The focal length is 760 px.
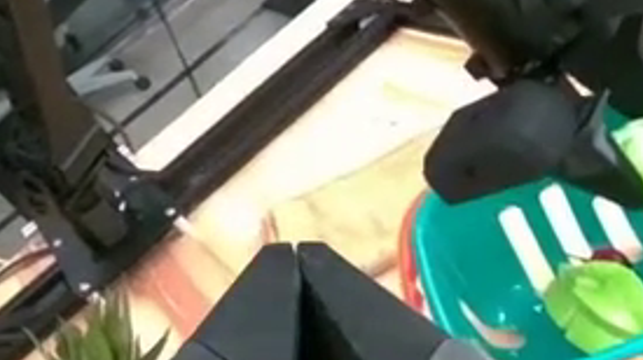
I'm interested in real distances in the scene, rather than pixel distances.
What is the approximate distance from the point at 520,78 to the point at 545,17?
0.093 feet

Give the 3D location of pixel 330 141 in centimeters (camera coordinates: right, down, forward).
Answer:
(0.6, -3.7, 72.0)

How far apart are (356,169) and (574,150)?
31.2 centimetres

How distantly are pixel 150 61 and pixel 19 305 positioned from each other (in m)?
2.858

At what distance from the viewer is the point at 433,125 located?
665mm

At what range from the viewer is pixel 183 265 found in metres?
0.685

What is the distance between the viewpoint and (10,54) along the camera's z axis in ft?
1.814

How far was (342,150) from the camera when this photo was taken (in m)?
0.700

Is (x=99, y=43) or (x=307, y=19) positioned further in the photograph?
(x=99, y=43)

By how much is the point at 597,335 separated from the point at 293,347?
0.374m

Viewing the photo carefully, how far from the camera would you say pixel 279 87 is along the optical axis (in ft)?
2.684

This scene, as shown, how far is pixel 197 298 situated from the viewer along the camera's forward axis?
2.112 feet

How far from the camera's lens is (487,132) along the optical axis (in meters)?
0.335

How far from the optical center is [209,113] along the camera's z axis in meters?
0.860

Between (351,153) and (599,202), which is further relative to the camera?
(351,153)

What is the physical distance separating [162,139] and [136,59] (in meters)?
2.837

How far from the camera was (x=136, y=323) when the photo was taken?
2.153 feet

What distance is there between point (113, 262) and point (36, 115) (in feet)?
0.574

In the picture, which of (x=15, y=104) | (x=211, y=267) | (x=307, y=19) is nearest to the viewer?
(x=15, y=104)

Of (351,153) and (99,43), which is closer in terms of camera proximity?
(351,153)

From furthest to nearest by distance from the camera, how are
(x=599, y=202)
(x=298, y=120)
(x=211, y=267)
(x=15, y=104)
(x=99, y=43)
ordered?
(x=99, y=43)
(x=298, y=120)
(x=211, y=267)
(x=15, y=104)
(x=599, y=202)

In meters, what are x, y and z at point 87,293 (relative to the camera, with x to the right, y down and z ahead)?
(-0.221, 0.107, 0.698)

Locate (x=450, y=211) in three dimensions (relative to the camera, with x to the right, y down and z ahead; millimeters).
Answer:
(72, 18, 453)
